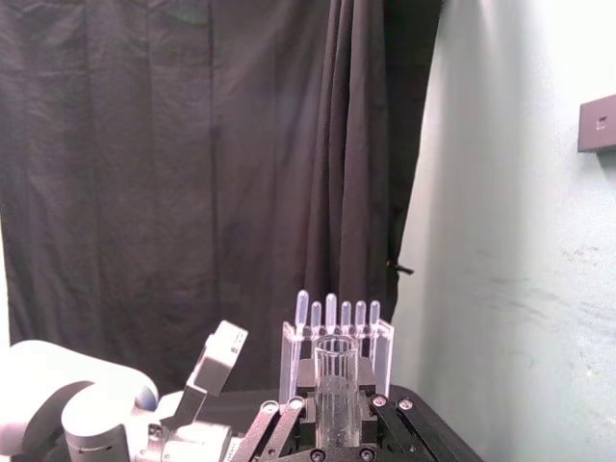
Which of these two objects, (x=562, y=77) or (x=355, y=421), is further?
(x=562, y=77)

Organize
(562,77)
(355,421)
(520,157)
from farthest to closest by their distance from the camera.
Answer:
(520,157) → (562,77) → (355,421)

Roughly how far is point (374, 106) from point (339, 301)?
0.480m

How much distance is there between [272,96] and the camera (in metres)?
1.157

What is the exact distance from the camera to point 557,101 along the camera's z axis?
76.4cm

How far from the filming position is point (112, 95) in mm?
1127

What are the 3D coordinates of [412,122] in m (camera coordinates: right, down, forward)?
(0.303, -0.345, 1.139)

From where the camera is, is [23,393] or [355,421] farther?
[23,393]

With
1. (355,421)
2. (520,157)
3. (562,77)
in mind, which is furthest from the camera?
(520,157)

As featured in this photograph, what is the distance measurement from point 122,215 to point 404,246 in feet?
3.139

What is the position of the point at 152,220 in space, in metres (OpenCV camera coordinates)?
(-0.489, -0.049, 1.159)

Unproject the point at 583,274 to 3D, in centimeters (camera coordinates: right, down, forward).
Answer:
(50.4, 7.0, 69.6)

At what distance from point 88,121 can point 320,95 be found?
2.295ft

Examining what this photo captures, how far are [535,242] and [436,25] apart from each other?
2.431 ft

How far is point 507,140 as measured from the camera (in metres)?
0.899

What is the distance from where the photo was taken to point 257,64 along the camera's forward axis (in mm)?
1147

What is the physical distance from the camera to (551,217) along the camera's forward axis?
77.3 cm

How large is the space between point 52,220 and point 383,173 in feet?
3.256

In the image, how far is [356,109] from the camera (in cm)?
91.4

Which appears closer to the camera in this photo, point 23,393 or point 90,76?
point 23,393

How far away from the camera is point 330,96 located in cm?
102.8

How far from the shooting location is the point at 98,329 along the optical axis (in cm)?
117.5

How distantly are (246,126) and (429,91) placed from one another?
0.616 m
